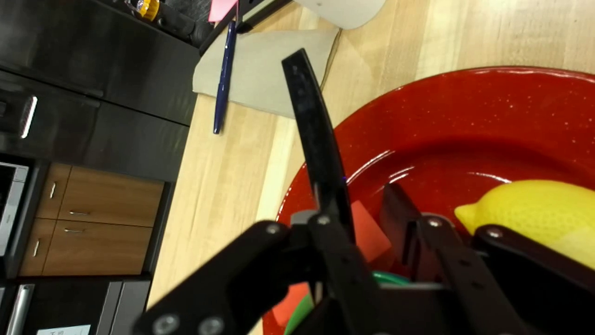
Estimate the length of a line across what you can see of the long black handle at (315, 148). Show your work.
True span: about 1.6 cm
Endpoints: (303, 151), (336, 143)
Span in pixels = sqrt((336 - 303)^2 + (151 - 143)^2) = 34 px
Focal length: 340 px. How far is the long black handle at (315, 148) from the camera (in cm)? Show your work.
Depth = focal length * true span / span in pixels = 340 * 1.6 / 34 = 16.0 cm
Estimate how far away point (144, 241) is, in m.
2.391
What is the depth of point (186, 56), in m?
2.384
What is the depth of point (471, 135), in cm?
18.5
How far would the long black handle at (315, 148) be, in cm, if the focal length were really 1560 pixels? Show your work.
Depth = focal length * true span / span in pixels = 1560 * 1.6 / 34 = 73.4 cm
